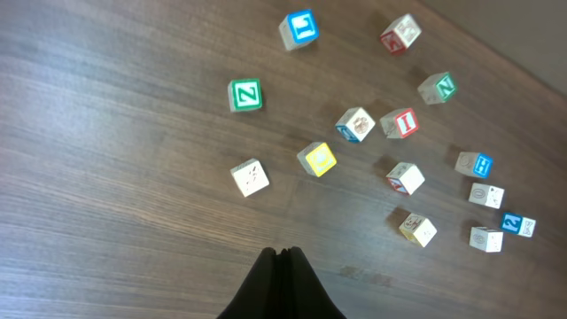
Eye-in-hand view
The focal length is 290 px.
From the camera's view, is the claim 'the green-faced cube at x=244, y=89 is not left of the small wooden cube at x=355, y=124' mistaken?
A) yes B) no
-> A
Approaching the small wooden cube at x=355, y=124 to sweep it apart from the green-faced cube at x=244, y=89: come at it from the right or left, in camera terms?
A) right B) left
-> B
